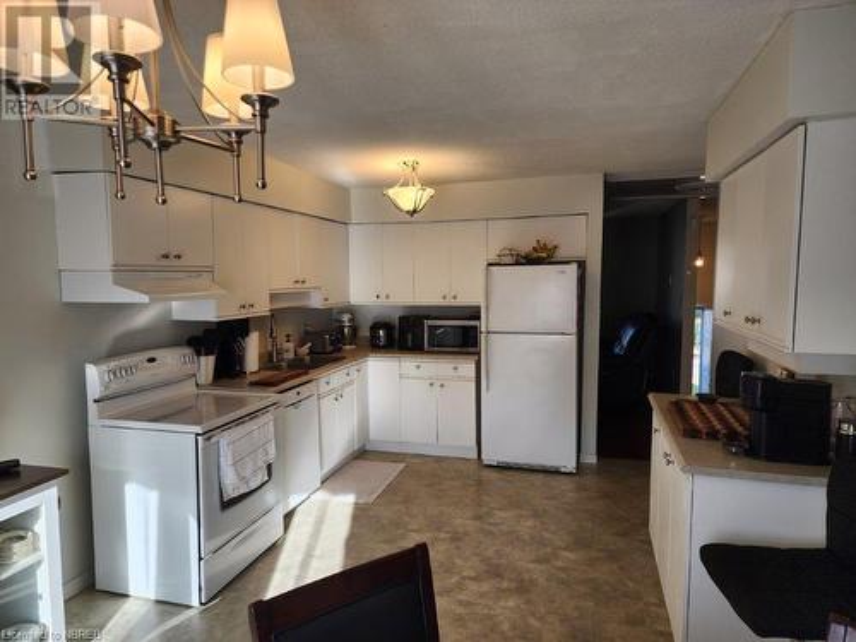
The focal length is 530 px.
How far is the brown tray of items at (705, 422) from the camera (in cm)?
255.1
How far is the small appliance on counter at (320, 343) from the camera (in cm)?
490.0
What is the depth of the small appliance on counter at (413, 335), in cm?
509.4
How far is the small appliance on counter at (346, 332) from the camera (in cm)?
534.0
